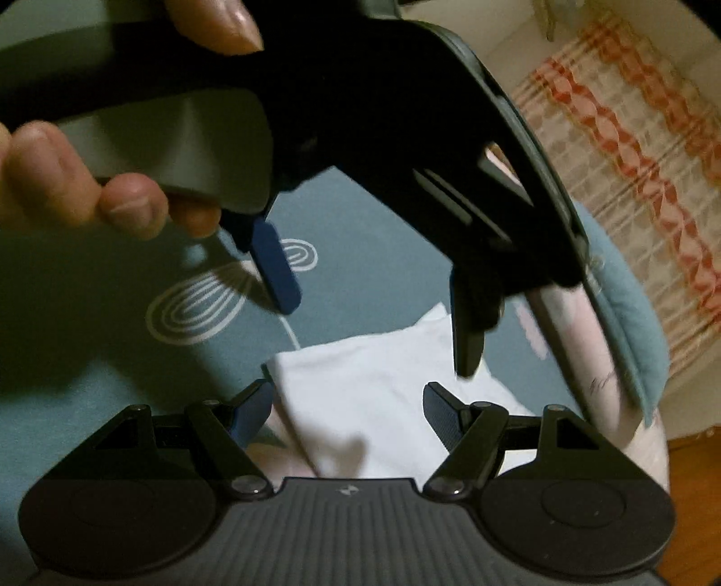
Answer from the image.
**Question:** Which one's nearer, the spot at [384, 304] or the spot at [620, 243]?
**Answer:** the spot at [384, 304]

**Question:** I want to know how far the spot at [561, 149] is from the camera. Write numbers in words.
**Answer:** seventy-one inches

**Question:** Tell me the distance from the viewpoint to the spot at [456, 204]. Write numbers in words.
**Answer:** three inches

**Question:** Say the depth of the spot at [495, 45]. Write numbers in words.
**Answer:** sixty-seven inches

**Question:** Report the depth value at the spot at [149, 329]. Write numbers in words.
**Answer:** five inches

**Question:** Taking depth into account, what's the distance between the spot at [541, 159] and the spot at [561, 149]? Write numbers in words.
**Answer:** ninety-nine inches

